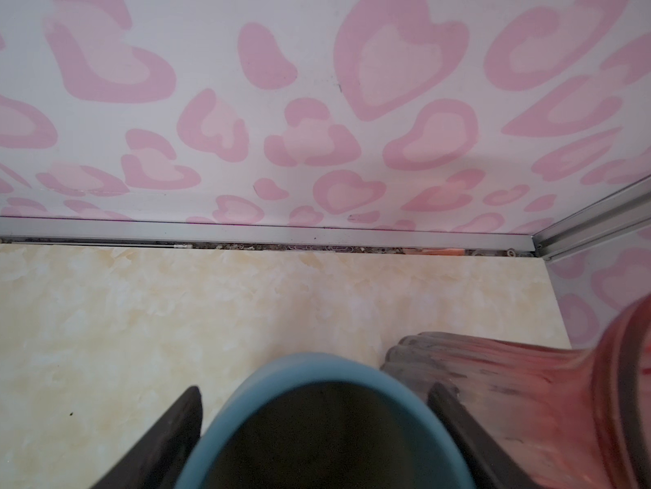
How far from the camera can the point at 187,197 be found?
0.272m

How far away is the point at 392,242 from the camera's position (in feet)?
1.114

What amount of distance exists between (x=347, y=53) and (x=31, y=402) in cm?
35.6

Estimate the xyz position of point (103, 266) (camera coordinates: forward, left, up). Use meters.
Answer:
(0.268, 0.228, -0.021)

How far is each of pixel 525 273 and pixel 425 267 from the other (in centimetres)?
12.7

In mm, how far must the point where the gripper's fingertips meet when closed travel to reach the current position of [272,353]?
186

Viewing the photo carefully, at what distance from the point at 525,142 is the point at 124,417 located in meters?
0.400

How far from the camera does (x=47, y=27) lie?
13.3cm

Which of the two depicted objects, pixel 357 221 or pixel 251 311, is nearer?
pixel 251 311

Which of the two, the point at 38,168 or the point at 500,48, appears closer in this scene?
the point at 500,48

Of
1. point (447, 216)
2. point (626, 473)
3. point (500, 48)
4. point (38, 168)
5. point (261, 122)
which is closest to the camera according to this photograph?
point (626, 473)

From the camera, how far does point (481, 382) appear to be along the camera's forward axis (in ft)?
0.526

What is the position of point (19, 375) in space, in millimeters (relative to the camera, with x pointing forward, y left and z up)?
(226, 270, -108)

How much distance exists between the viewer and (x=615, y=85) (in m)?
0.185

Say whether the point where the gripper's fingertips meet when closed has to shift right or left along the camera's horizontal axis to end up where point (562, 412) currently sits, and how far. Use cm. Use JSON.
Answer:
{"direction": "right", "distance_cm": 9.6}

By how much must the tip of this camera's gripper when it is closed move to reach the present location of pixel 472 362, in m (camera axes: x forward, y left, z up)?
(0.082, -0.098, -0.018)

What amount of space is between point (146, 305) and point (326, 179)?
212mm

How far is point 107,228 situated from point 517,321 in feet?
1.547

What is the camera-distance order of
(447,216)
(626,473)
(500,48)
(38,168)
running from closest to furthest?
1. (626,473)
2. (500,48)
3. (38,168)
4. (447,216)

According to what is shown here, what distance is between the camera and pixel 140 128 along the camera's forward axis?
0.193 meters

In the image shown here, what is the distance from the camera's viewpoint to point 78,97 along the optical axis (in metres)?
0.169

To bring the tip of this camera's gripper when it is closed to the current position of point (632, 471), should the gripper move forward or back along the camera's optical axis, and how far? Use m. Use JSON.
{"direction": "back", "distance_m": 0.018}

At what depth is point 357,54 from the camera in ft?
0.515

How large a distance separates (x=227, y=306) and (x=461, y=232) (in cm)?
30.1

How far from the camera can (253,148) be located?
218mm

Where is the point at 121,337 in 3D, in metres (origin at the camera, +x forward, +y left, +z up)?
(0.249, 0.195, -0.083)

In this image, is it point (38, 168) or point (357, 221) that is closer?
point (38, 168)
